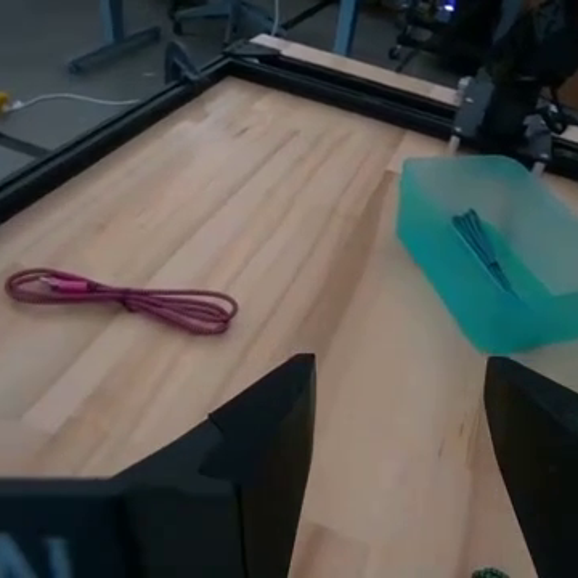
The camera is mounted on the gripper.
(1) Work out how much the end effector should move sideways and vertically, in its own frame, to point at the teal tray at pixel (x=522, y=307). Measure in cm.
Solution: right by 10.1 cm, down by 7.6 cm
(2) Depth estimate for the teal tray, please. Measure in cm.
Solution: 35.9 cm
